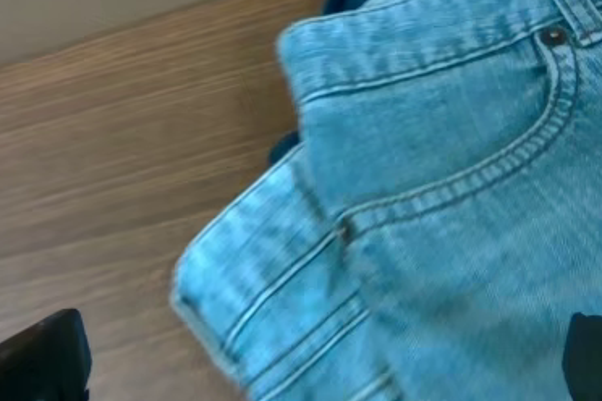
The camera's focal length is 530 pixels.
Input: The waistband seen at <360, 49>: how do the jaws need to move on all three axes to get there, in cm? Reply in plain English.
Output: Reaching the waistband seen at <360, 49> means the fingers travel 0.8 cm to the right, 2.0 cm up and 13.1 cm forward.
